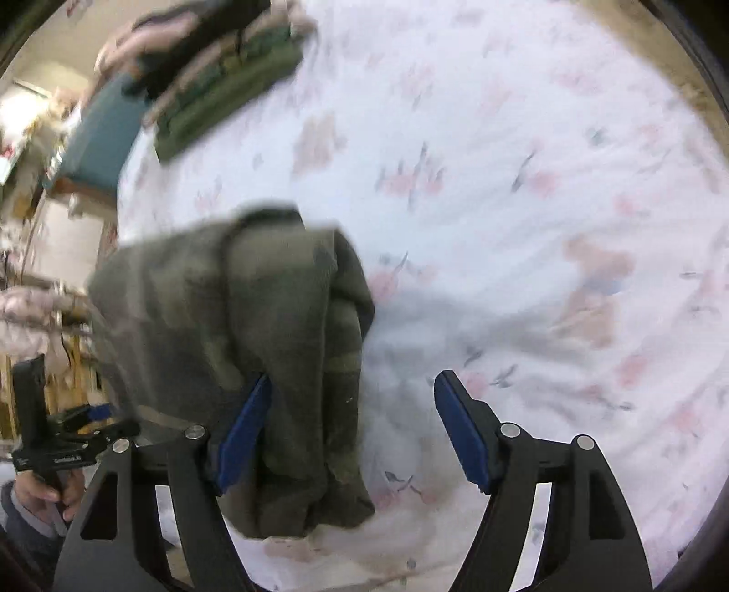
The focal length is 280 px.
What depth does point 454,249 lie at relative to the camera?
0.162 m

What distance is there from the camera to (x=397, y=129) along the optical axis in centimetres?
19.1

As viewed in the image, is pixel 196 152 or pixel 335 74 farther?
pixel 196 152

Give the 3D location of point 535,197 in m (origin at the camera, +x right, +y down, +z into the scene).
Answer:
(0.114, -0.066, 0.140)

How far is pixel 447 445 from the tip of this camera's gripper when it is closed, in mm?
72

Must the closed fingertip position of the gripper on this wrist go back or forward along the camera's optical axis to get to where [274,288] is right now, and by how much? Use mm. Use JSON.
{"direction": "back", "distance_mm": 22}

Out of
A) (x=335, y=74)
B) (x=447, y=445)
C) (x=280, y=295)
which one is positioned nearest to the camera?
(x=280, y=295)

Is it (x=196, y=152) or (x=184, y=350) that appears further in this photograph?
(x=196, y=152)

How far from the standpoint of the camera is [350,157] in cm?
20.8

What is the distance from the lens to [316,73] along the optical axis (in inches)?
9.93

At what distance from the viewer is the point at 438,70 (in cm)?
18.0

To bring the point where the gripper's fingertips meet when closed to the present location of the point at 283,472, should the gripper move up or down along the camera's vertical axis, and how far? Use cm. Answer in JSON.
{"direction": "down", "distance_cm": 4.8}

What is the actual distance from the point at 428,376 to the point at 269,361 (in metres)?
0.092

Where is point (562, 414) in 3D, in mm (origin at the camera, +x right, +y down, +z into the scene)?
(119, 64, 118)

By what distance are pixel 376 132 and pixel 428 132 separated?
0.045 metres

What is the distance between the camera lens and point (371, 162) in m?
0.199

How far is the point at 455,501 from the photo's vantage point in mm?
134

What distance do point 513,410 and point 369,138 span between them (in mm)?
223

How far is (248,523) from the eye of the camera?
0.111 meters

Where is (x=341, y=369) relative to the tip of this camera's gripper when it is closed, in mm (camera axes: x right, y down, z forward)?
(-6, -7, -8)

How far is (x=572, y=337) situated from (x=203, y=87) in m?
0.512

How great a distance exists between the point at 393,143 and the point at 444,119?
0.045 meters

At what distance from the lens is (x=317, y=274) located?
10.5 cm

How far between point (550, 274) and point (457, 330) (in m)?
0.066

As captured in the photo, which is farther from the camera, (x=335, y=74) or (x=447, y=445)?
(x=335, y=74)

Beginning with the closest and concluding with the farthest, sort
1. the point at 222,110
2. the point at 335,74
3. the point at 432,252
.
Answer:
the point at 432,252, the point at 335,74, the point at 222,110

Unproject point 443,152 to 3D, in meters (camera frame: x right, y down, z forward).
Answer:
(0.063, -0.107, 0.172)
